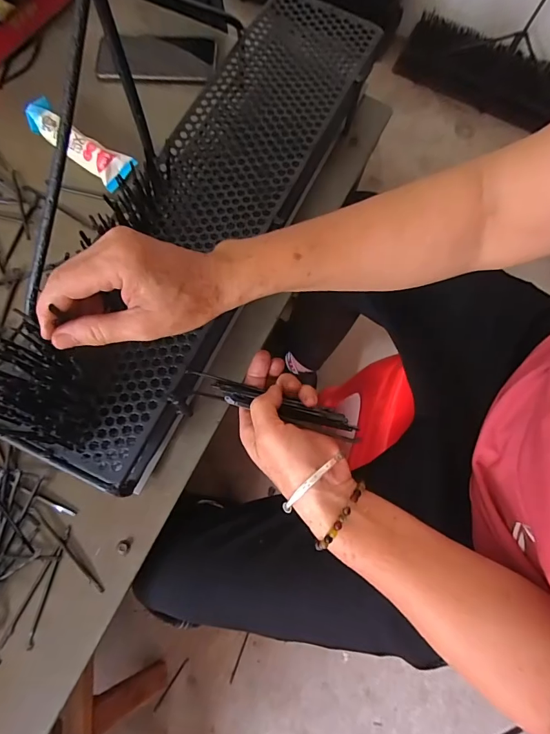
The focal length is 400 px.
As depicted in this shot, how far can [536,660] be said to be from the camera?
250 millimetres

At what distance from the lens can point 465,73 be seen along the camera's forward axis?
132.7cm

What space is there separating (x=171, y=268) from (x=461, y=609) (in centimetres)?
29.7

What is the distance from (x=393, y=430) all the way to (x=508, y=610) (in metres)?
0.247

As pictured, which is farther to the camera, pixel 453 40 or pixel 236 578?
pixel 453 40

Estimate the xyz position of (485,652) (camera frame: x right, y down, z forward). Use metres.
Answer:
(0.140, 0.190, 0.255)

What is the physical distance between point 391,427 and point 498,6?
4.993 feet

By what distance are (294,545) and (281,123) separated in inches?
17.94

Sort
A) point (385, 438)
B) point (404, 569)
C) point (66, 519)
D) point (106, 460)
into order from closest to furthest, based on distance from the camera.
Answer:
point (404, 569) → point (106, 460) → point (66, 519) → point (385, 438)

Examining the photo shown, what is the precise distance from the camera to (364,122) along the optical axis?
0.577 meters

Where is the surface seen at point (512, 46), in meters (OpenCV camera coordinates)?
(0.704, -0.947, 1.234)

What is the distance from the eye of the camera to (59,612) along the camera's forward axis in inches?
14.51

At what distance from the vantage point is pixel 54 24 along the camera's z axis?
1.908 feet

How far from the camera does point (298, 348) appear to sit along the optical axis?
90.9cm

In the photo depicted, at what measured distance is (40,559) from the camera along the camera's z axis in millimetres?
374

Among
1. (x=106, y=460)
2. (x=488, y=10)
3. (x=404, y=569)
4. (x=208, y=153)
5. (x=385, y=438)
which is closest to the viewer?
(x=404, y=569)

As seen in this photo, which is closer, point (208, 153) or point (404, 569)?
point (404, 569)

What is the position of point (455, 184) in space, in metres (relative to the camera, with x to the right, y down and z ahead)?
(0.132, -0.132, 0.298)

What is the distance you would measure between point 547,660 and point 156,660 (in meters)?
0.819

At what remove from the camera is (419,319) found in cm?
55.2

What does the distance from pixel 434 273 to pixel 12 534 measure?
46.5cm

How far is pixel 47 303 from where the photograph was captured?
241 mm
